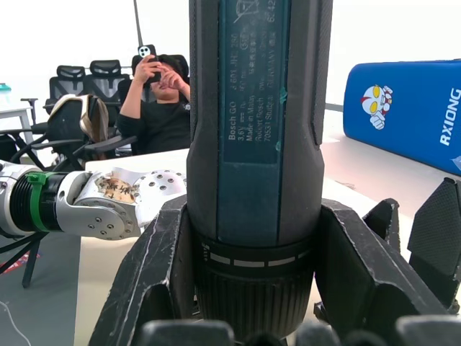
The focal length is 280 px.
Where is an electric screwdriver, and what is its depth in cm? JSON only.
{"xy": [260, 50], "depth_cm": 6.1}
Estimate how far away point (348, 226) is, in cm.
6.7
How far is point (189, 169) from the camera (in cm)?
7.2
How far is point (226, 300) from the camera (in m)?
0.08
